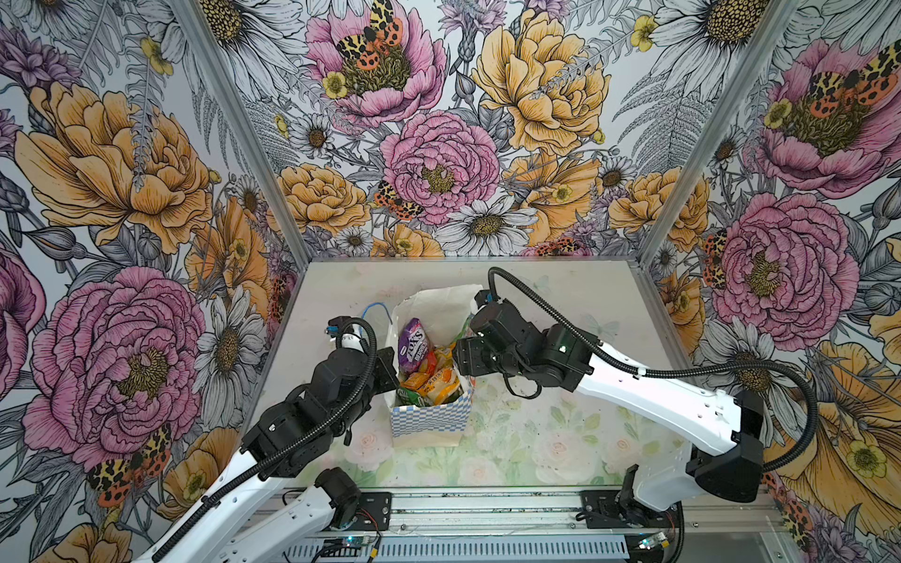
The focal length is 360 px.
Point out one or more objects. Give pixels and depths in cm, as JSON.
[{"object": "small red orange packet", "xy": [431, 362], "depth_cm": 83.2}, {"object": "purple candy bag", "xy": [414, 347], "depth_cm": 88.1}, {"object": "small orange snack packet", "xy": [415, 382], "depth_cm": 80.5}]
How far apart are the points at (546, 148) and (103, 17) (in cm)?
89.5
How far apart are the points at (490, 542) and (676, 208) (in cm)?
103.9
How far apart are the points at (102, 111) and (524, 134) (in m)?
0.835
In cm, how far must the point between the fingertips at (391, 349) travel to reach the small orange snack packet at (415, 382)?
15.3
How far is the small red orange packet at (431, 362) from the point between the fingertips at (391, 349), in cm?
16.8
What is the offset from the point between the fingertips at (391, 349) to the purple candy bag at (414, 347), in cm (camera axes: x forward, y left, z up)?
19.4, -1.9, -2.6
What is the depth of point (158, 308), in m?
0.660
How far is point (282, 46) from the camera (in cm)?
78.0
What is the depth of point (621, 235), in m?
1.212
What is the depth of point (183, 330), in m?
0.719
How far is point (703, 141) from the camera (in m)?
0.941
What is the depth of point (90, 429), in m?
0.540
